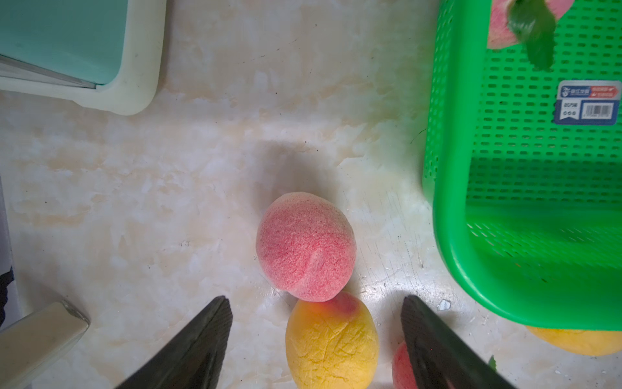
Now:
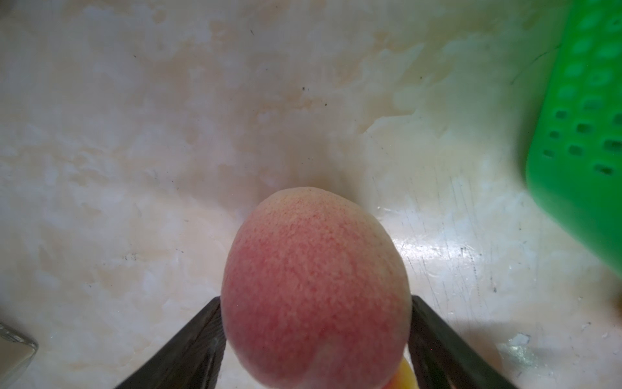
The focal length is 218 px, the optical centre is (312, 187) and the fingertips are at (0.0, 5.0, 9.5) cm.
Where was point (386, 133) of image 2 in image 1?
[350, 166]
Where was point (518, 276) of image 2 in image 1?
[435, 255]
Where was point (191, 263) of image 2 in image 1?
[227, 248]
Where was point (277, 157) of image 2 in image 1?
[288, 178]
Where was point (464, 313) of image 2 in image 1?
[405, 283]
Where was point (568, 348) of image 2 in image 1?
[476, 311]
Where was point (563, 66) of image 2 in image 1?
[429, 136]
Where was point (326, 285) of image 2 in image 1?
[314, 226]
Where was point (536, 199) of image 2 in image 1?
[430, 204]
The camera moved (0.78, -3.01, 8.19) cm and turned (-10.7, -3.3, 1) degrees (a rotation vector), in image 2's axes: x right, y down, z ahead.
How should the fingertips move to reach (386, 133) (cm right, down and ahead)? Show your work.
Match in image 1: (350, 166)
Lens distortion: small
With the camera's turn undone = (350, 166) rotated by (10.7, 3.3, -1) degrees = (364, 122)
Parallax in x = 364 − 386 = -22 px
Pixels from centre = 364 − 312 = 52 px
Depth = (focal length × move right − pixels from centre × move ahead) ÷ parallax = (218 × 0.78 − 52 × 8.19) ÷ (-22) = (170.04 − 425.88) ÷ (-22) = -255.84 ÷ (-22) = 11.6 cm
Right of the camera ≈ 4.0 cm
Down from the camera ≈ -2.7 cm
From the fingertips = (right, down, depth) − fingertips = (4.0, -2.7, 11.6) − (0.0, 5.0, 9.5) = (4.0, -7.7, 2.1) cm
Between the fingers? no
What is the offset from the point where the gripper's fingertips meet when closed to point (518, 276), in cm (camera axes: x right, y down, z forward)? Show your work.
Match in image 1: (435, 255)
Lens distortion: small
With the camera's turn undone = (435, 255) rotated by (10.7, 3.3, -1) degrees = (448, 212)
Parallax in x = 448 − 518 = -70 px
Pixels from centre = 448 − 312 = 136 px
Depth = (focal length × move right − pixels from centre × move ahead) ÷ parallax = (218 × 0.78 − 136 × 8.19) ÷ (-70) = (170.04 − 1113.84) ÷ (-70) = -943.8 ÷ (-70) = 13.5 cm
Right of the camera ≈ 12.8 cm
Down from the camera ≈ 5.1 cm
From the fingertips = (right, down, depth) − fingertips = (12.8, 5.1, 13.5) − (0.0, 5.0, 9.5) = (12.8, 0.1, 4.0) cm
Between the fingers? no
